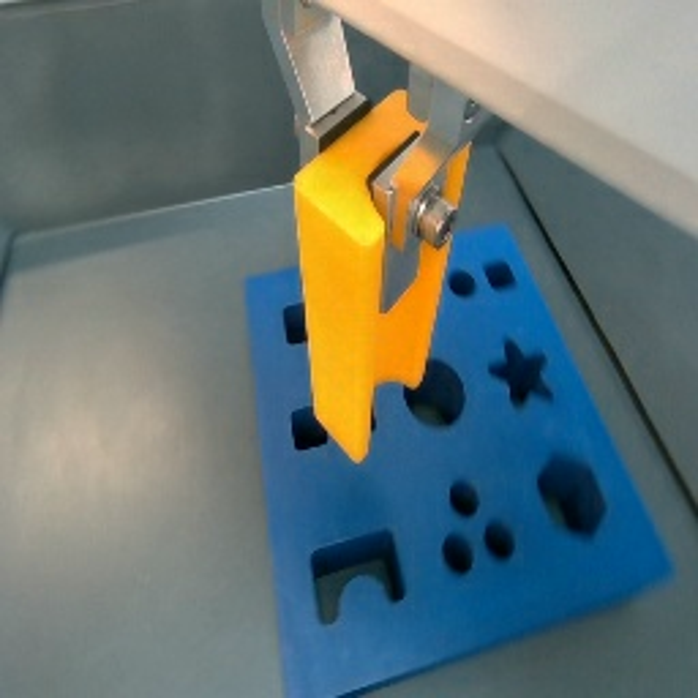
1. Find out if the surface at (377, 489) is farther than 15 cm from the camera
yes
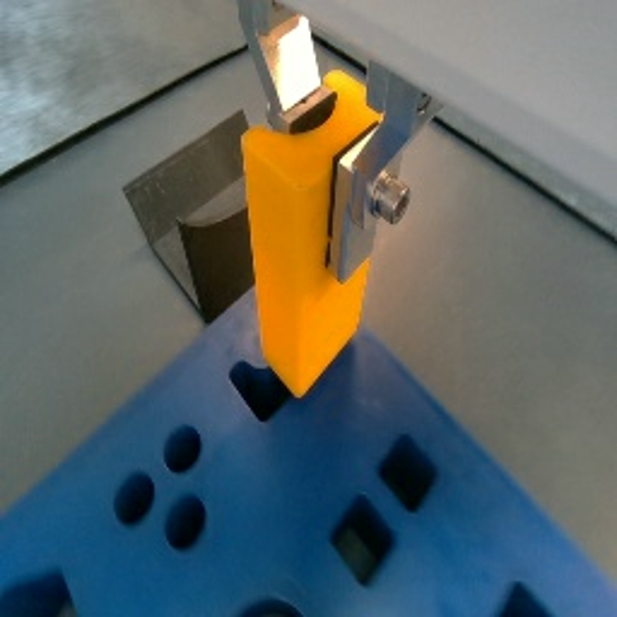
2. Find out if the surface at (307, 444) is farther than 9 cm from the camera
yes
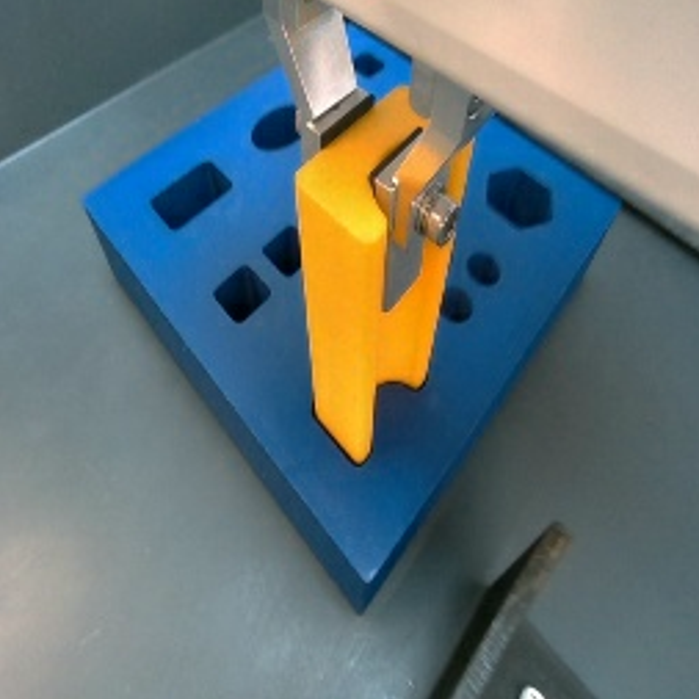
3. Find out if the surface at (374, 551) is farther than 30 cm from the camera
no
